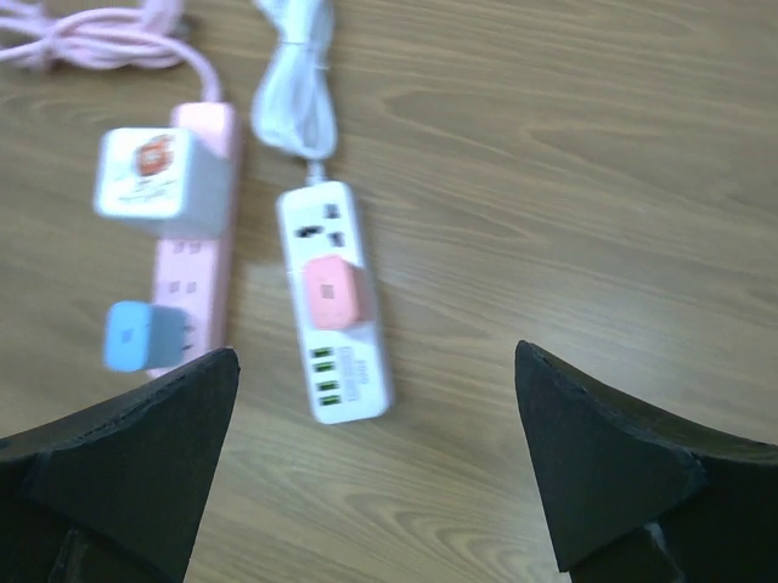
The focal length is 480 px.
Edge to edge, the small pink plug seen at (328, 276) spans 2.9 centimetres.
In this image, the depth of the white power strip seen at (344, 361) is roughly 30.8 centimetres.
The real-world length of the small pink plug seen at (328, 276) comes to approximately 4.3 centimetres.
When the pink plug block seen at (192, 267) and the small pink plug seen at (328, 276) are compared by camera distance, the farther is the pink plug block.
